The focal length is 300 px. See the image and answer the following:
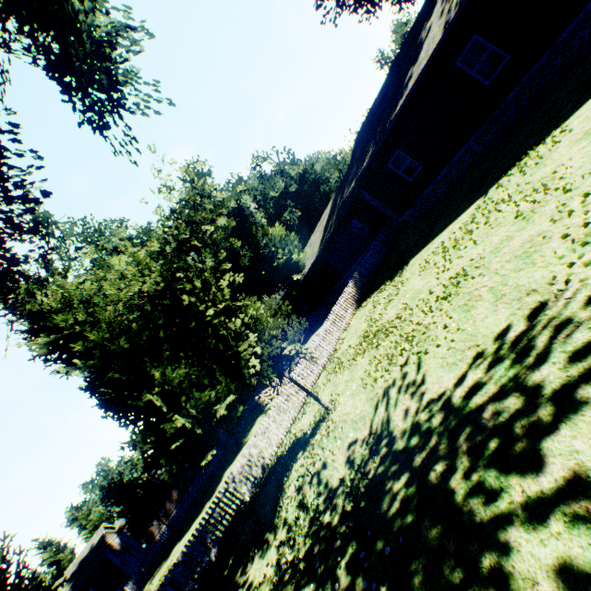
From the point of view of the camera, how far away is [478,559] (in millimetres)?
3053

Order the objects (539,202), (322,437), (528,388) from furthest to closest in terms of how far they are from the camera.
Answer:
(322,437) → (539,202) → (528,388)

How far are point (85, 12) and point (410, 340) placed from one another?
574 inches

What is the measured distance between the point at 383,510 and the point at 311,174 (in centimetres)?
4293

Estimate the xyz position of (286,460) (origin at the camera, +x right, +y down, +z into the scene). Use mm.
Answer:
(-331, 6210, 11133)

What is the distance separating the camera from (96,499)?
74.9 m

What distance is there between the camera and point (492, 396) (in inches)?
169

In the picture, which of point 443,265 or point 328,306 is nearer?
point 443,265

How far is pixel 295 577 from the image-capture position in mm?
6145

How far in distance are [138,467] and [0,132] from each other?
22697 millimetres

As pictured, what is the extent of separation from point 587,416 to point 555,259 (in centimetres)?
298

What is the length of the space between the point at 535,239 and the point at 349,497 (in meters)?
6.42

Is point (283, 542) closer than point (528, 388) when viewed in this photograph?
No

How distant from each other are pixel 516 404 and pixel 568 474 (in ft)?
3.59

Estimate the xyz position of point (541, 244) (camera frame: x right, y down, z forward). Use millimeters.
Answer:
(4535, -944, 5445)

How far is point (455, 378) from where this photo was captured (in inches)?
216

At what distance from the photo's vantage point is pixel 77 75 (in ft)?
38.8

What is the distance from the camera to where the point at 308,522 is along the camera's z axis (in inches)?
283

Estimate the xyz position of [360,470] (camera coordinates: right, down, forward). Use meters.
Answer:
(1.42, 3.83, 6.46)

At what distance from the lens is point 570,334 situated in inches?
147

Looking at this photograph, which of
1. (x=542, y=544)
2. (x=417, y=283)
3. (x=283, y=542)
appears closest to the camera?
(x=542, y=544)

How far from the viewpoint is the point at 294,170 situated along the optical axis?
43.8m

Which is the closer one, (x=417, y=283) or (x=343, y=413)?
(x=343, y=413)
